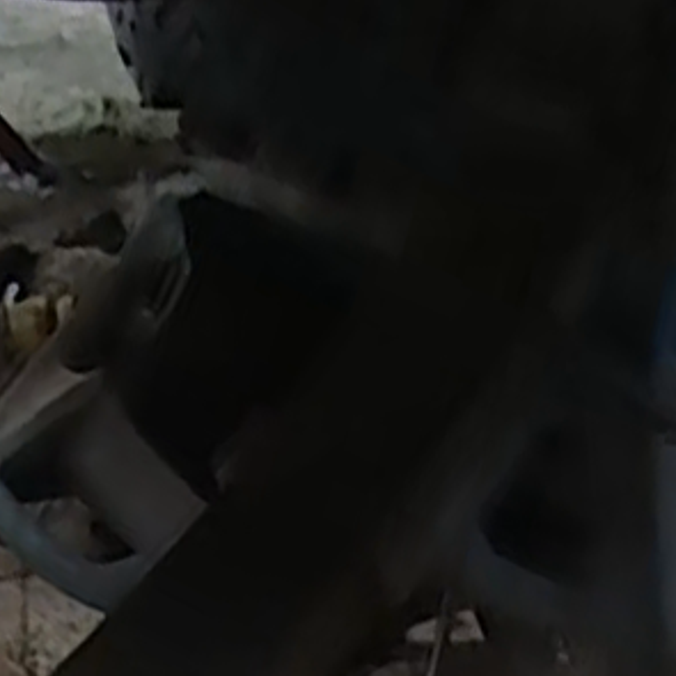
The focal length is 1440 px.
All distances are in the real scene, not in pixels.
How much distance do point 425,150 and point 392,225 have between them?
0.172 metres

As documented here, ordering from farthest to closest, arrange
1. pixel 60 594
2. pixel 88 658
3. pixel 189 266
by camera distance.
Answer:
1. pixel 189 266
2. pixel 60 594
3. pixel 88 658

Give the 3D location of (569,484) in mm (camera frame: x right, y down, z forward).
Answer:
(141, 89, 876)

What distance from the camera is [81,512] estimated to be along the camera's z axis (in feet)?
2.762

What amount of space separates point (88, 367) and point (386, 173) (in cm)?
32.4

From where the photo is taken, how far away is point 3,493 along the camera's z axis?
799mm

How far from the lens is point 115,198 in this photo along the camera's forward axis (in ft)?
3.666

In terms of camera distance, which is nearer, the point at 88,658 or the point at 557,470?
the point at 88,658

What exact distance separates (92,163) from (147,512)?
501mm

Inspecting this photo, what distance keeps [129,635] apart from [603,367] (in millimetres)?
342

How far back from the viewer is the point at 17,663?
0.777m

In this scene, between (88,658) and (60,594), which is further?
(60,594)

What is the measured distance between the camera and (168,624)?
471mm

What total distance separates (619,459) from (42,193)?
556 mm

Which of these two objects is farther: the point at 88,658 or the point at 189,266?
the point at 189,266

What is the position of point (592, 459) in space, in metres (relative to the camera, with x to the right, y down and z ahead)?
(0.143, 0.069, 0.812)

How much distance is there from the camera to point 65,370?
849 millimetres

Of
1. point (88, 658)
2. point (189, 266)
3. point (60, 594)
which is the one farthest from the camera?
point (189, 266)

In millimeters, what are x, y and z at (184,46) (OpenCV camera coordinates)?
(-116, -219, 1115)

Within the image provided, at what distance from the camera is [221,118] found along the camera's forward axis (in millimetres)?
1132

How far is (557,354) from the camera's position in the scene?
73.7 centimetres

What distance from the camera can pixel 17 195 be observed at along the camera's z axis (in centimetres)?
113.5

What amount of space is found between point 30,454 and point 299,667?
39.9 centimetres
